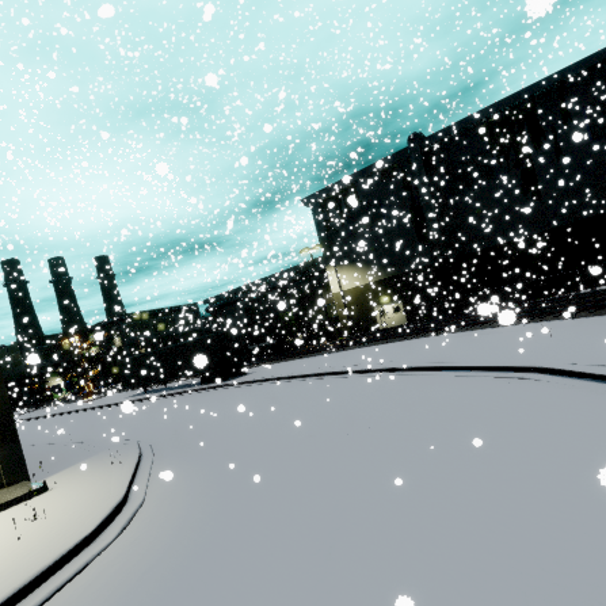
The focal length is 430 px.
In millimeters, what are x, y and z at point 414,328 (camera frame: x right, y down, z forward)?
(8614, 2271, 35853)

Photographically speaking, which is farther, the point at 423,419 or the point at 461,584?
the point at 423,419

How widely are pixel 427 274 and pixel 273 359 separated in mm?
16425

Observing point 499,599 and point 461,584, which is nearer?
point 499,599

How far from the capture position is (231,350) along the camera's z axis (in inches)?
1219

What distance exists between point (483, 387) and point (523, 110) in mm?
31527

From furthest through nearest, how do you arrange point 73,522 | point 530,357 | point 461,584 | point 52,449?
point 52,449 → point 530,357 → point 73,522 → point 461,584

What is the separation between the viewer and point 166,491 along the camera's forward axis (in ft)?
31.5

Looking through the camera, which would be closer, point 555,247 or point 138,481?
point 138,481

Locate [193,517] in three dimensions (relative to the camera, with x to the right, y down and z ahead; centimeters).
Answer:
(-210, 410, 774)

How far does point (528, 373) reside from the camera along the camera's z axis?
1296 cm

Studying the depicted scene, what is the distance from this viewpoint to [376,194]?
147 feet

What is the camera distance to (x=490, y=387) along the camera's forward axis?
12.7m

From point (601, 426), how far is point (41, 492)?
13084mm

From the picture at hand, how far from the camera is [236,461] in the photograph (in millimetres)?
10803

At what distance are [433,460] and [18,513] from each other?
32.1 ft

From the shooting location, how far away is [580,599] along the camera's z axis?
13.3 ft

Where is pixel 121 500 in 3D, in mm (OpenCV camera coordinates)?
(-4029, 4404, 8840)

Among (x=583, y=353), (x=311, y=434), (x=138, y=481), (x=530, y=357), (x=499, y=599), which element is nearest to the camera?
(x=499, y=599)

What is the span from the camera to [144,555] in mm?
6595

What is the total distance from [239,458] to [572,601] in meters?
8.20

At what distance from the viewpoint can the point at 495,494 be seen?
20.9ft

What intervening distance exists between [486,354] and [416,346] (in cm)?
738
